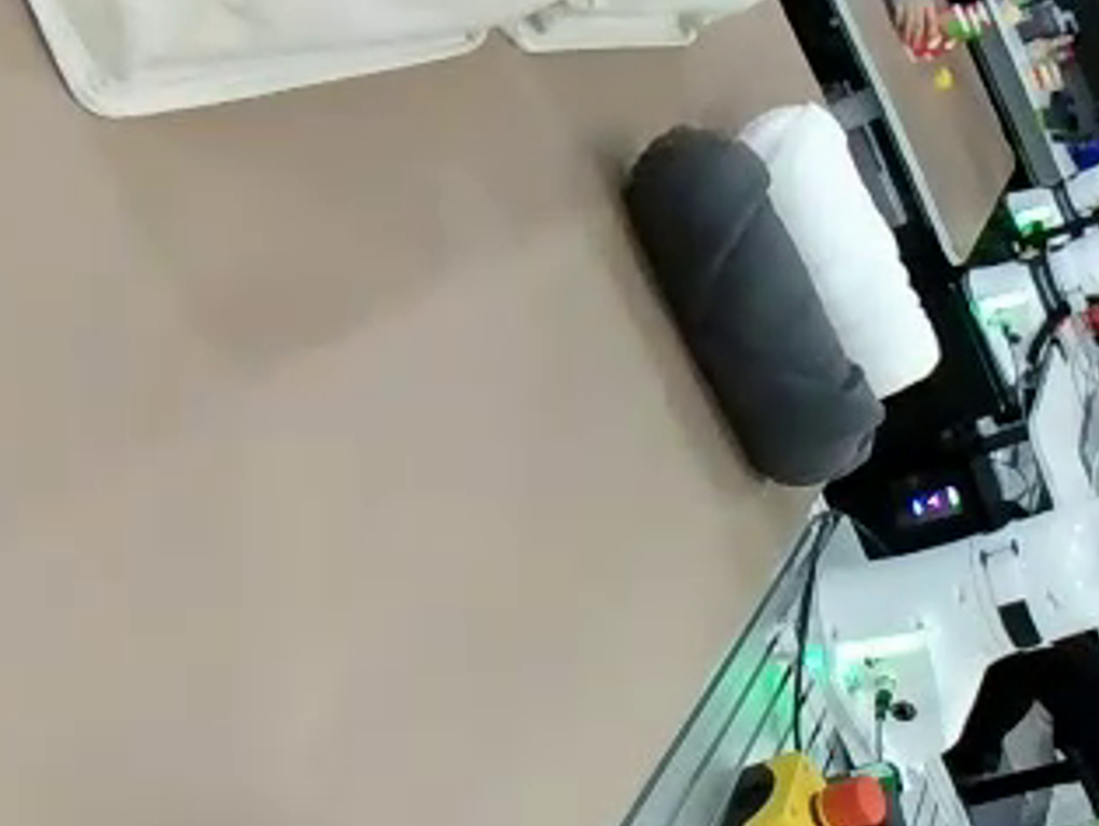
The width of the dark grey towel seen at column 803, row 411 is 0.076 m.
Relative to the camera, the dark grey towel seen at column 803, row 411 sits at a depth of 0.693 m.
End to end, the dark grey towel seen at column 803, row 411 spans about 0.209 m.
